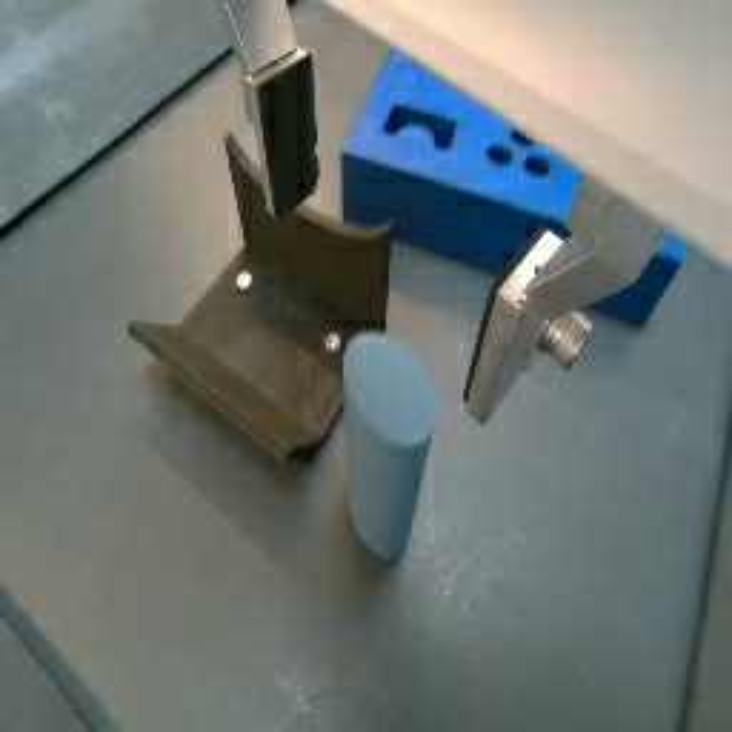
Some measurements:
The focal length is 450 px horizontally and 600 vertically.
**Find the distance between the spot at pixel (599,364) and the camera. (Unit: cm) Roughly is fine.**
approximately 30 centimeters

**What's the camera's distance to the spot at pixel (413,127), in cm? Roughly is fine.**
approximately 33 centimeters

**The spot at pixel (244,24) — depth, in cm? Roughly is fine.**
approximately 12 centimeters

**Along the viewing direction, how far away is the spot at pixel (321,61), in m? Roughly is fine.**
approximately 0.47 meters

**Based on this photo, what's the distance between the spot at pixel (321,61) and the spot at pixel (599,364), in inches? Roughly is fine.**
approximately 14 inches

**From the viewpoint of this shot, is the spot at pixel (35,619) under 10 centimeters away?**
no

